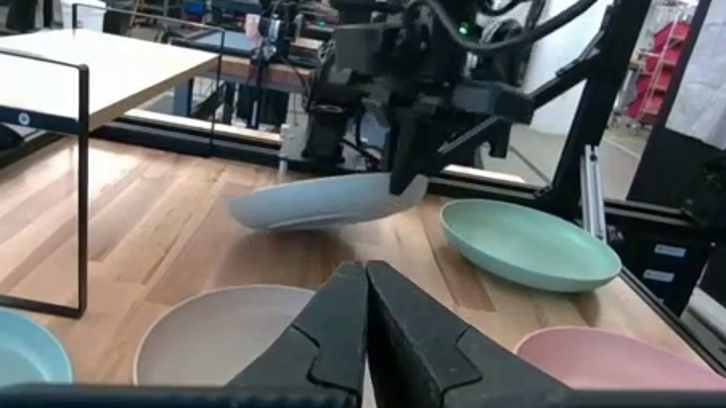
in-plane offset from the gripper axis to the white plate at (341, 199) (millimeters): 5 to the right and 101 down
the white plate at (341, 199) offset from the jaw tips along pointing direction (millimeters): 319
